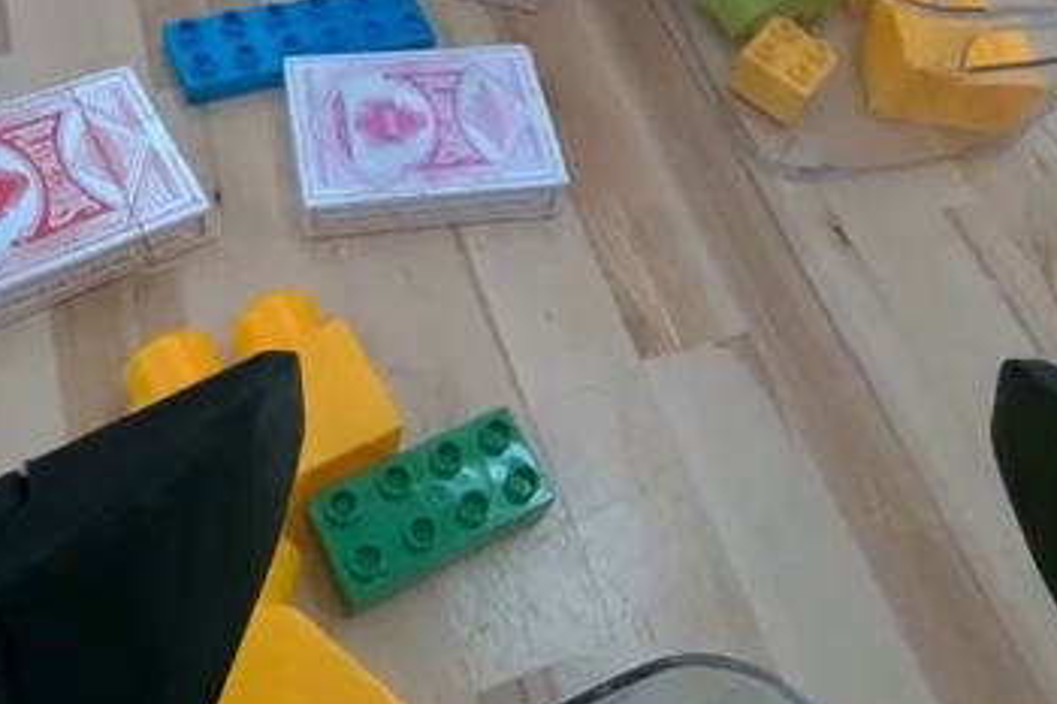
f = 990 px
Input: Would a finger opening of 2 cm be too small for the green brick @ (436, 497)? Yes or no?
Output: yes
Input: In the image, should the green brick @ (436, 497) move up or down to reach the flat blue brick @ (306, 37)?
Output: up
